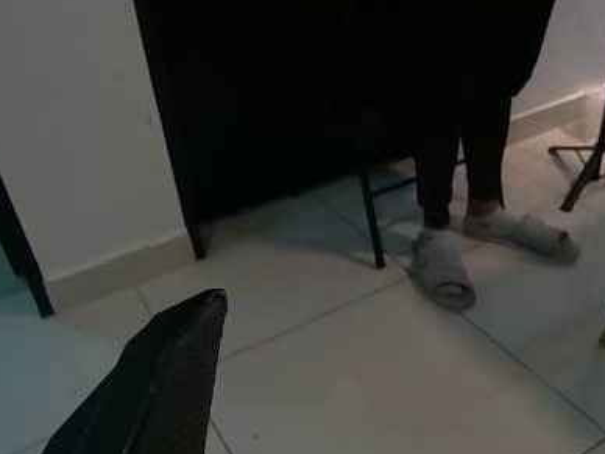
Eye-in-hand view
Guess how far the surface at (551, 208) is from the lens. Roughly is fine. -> The camera is 60 inches from the surface at (551, 208).
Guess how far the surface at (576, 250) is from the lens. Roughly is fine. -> The camera is 53 inches from the surface at (576, 250).
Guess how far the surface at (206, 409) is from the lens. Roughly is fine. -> The camera is 4 inches from the surface at (206, 409).
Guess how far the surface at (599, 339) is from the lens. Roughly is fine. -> The camera is 45 inches from the surface at (599, 339).
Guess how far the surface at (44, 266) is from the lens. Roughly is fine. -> The camera is 51 inches from the surface at (44, 266).
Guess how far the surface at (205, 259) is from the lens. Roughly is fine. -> The camera is 57 inches from the surface at (205, 259).
